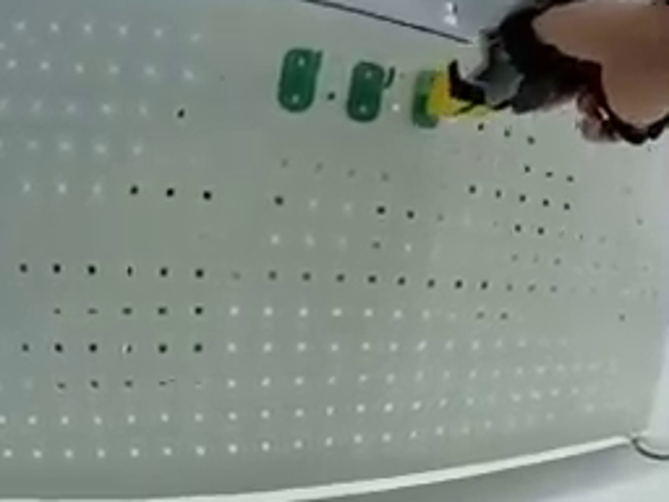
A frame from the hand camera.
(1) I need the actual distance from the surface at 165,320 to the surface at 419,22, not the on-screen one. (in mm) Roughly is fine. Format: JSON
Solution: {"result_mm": 2359}
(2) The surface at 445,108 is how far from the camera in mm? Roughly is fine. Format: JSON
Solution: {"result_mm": 381}
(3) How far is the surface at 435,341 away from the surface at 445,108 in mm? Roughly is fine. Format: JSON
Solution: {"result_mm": 186}
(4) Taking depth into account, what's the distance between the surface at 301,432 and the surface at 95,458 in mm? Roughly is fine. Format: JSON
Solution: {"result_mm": 165}
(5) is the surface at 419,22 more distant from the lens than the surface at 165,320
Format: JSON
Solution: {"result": true}
